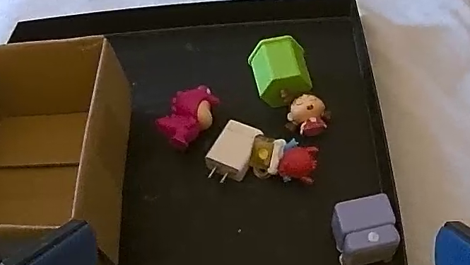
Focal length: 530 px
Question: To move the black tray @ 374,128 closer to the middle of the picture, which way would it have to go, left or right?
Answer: left

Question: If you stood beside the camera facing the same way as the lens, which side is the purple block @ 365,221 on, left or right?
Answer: right

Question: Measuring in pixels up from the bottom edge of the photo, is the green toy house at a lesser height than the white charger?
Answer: no

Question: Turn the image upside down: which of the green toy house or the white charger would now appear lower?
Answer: the green toy house

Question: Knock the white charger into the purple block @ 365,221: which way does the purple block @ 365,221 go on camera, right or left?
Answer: right

